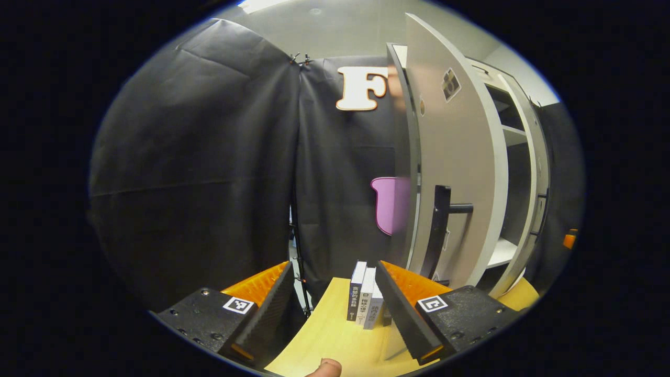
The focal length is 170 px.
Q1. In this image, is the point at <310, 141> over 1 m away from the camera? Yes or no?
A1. no

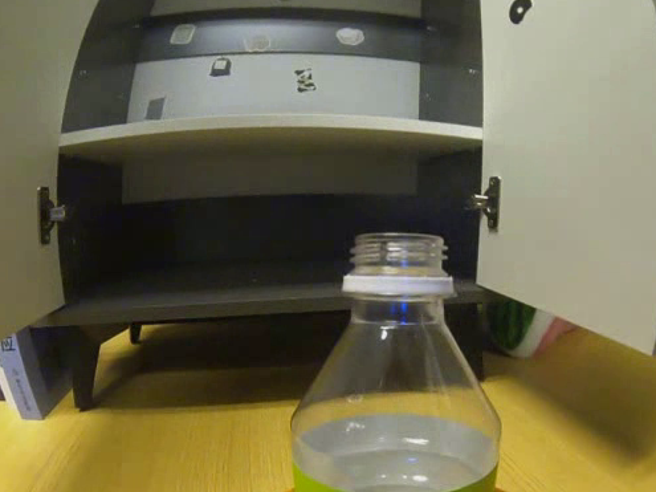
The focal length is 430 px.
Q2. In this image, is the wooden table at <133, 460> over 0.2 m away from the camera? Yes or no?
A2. yes

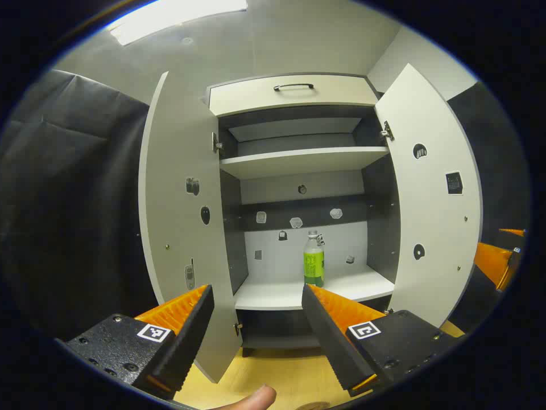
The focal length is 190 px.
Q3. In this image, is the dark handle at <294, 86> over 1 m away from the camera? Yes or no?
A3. no

